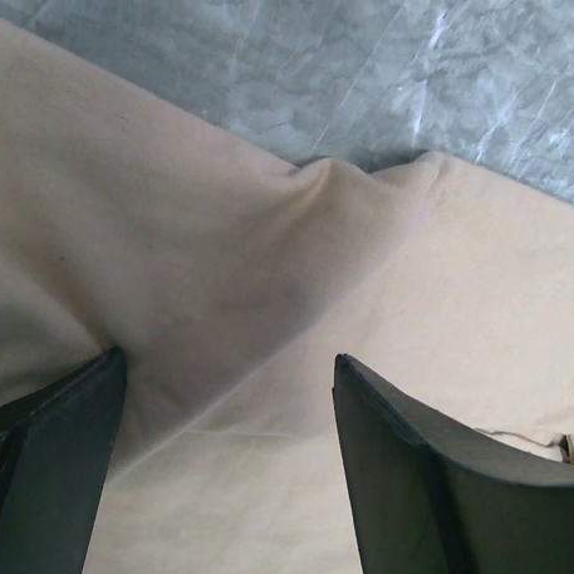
- would 5 centimetres of forward travel leave the gripper short of the cloth @ x=222, y=226
A. Yes
B. No
- B. No
